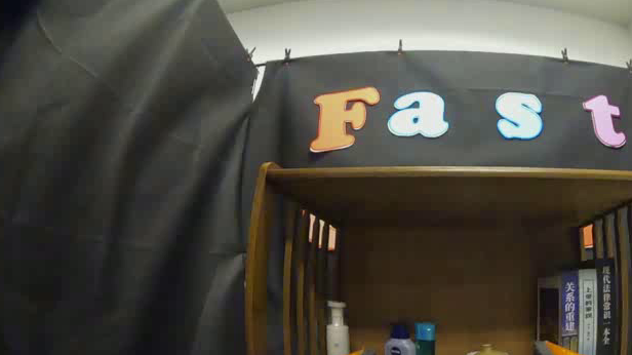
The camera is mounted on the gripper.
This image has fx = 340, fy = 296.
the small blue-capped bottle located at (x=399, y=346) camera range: 22 inches
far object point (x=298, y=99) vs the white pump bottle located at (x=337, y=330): point (x=298, y=99)
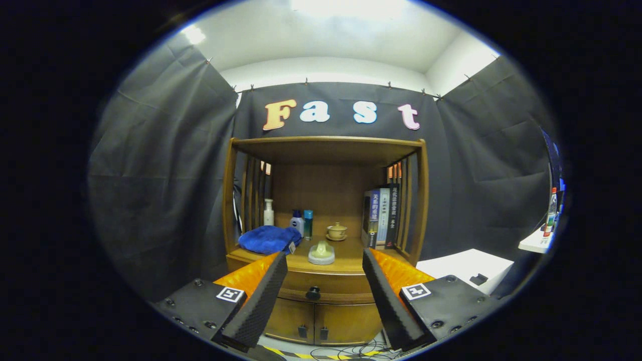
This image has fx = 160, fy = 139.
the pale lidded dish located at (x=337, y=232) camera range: 26 inches
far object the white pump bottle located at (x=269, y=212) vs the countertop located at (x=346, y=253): the white pump bottle
